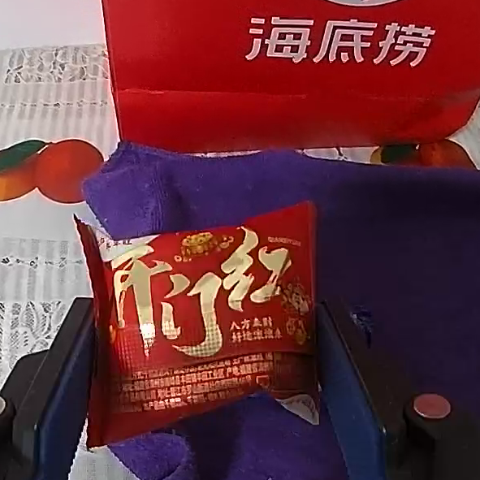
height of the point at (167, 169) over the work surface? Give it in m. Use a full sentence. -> The point at (167, 169) is 0.037 m above the work surface.
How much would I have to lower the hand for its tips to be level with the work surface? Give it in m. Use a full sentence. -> The tool tip's height over the work surface is 0.100 m.
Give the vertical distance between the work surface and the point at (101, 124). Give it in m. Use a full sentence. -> Measured up from the work surface, the point at (101, 124) is at 0.000 m.
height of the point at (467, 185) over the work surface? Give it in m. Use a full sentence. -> The point at (467, 185) is 0.035 m above the work surface.
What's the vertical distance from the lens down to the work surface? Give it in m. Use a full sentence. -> The lens's height over the work surface is 0.224 m.
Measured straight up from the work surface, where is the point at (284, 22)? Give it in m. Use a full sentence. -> The point at (284, 22) is 0.099 m above the work surface.
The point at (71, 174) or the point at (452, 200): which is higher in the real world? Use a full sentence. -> The one that's higher is the point at (452, 200).
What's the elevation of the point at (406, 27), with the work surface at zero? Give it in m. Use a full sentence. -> Relative to the work surface, the height of the point at (406, 27) is 0.102 m.
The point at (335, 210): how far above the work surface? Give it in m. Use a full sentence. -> Relative to the work surface, the height of the point at (335, 210) is 0.023 m.
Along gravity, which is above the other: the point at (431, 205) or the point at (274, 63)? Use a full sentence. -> The one that's higher is the point at (274, 63).
